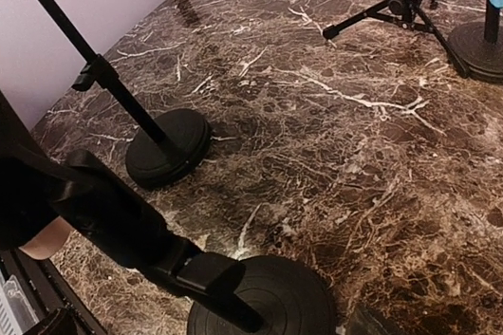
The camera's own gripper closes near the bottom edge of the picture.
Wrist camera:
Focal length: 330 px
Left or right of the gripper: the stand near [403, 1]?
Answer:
Right, that's it.
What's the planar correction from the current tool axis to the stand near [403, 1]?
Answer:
It's 22.3 cm right and 13.1 cm up in the gripper's frame.
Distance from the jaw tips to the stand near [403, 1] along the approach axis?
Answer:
29.4 cm.
